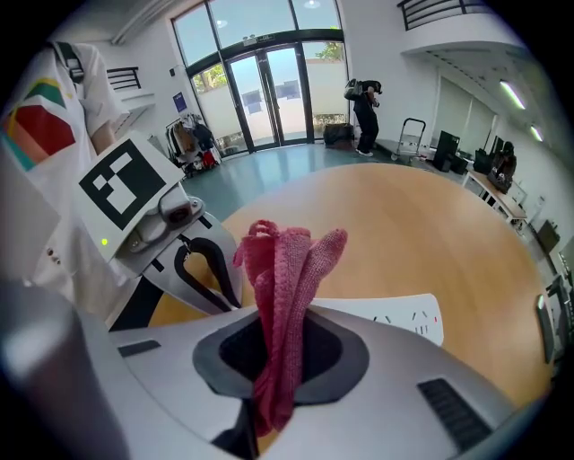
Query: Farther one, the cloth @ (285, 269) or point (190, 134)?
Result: point (190, 134)
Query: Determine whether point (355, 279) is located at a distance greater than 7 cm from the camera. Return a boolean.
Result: true
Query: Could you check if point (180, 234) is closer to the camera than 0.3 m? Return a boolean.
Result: true
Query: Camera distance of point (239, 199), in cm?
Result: ~195.3 cm
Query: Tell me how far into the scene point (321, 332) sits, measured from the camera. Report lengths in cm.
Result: ~6.6 cm
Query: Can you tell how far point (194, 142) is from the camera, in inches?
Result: ~102.8 in
